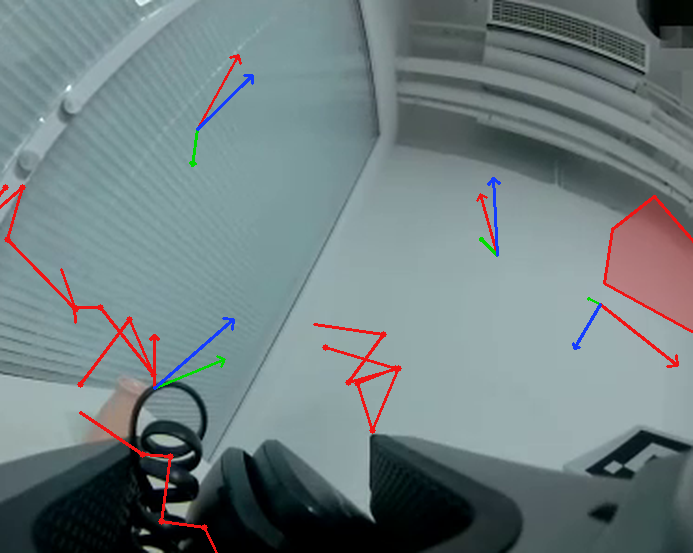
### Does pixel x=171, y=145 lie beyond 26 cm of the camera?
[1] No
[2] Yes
[2]

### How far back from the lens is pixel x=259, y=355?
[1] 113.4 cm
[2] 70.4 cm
[1]

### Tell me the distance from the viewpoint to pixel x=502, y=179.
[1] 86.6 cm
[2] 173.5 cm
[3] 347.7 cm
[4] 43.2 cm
[2]

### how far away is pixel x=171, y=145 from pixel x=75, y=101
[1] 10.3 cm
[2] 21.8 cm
[2]

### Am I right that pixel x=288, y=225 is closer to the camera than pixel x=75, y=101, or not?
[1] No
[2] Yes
[1]

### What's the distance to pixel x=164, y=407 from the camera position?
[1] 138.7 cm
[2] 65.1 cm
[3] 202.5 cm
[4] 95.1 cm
[2]

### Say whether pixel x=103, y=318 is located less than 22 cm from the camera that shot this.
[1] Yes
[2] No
[2]

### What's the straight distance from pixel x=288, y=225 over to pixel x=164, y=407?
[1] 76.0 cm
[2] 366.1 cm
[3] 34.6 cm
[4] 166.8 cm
[1]

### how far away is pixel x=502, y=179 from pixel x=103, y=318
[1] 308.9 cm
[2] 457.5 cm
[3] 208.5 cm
[3]

